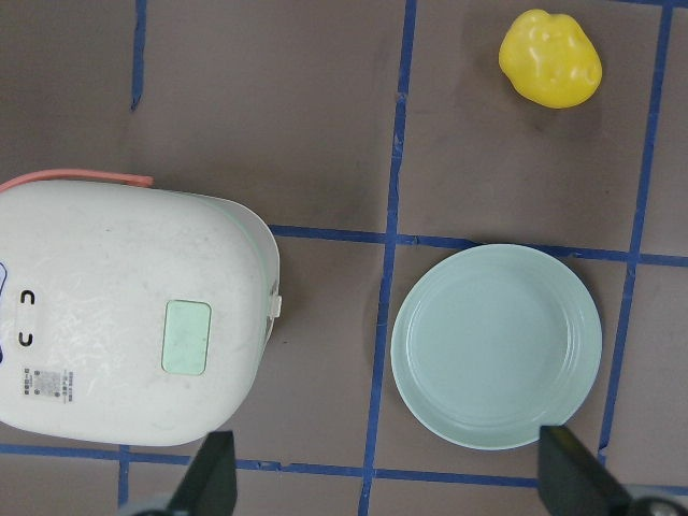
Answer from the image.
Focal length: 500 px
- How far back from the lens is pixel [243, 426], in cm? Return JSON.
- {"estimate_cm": 50.0}
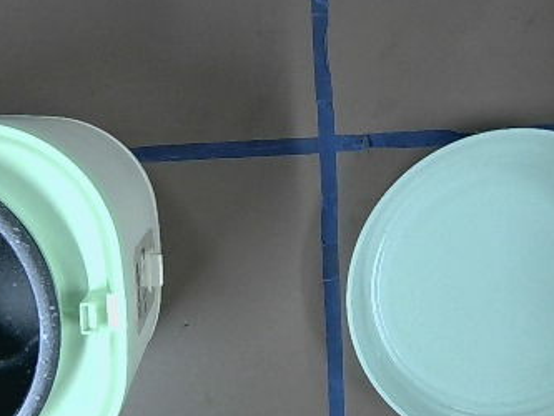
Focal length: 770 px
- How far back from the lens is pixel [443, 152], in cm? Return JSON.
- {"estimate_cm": 45.1}
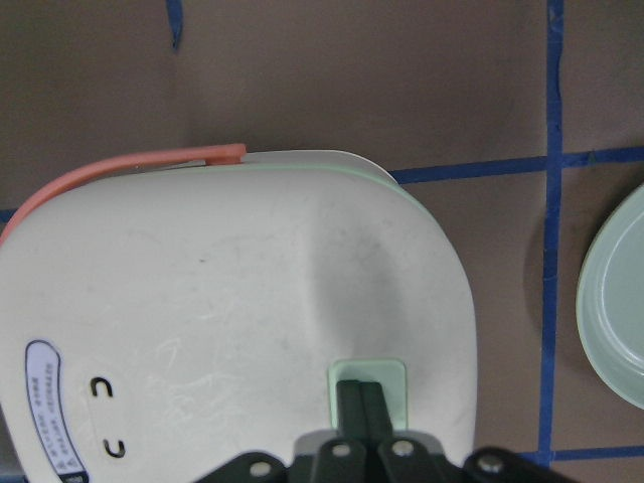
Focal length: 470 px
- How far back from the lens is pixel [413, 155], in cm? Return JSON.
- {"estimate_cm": 32.0}
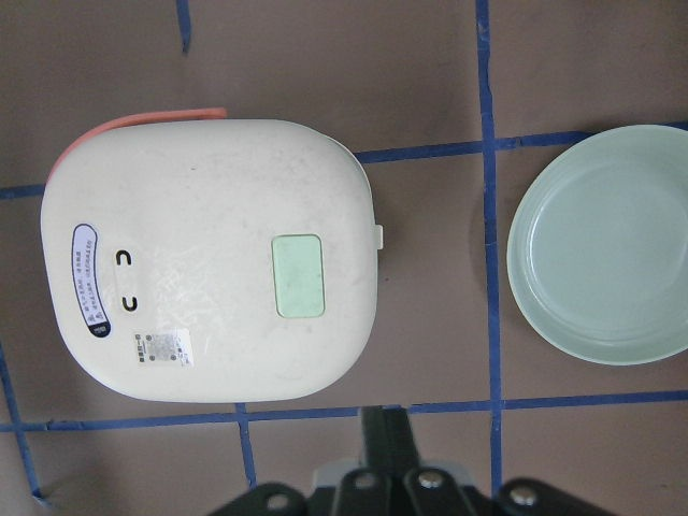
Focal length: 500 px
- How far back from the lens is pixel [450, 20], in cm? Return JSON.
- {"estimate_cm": 39.9}
